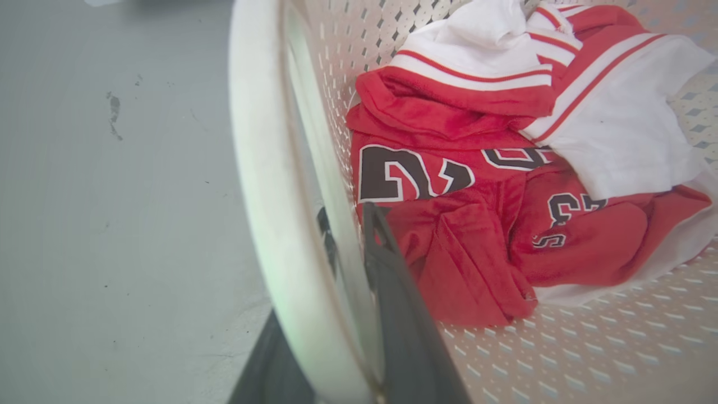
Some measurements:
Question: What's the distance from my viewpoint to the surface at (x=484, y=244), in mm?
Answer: Its depth is about 191 mm.

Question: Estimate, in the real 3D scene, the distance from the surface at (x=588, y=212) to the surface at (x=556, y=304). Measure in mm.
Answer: approx 67 mm

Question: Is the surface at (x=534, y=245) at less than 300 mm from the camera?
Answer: Yes.

